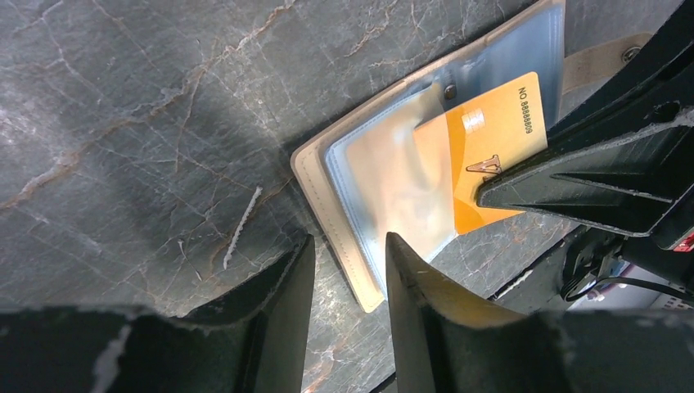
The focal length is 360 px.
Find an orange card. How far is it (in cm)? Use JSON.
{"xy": [491, 135], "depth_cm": 15.8}
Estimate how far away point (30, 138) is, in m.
0.089
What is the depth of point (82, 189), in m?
0.100
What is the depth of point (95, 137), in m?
0.097
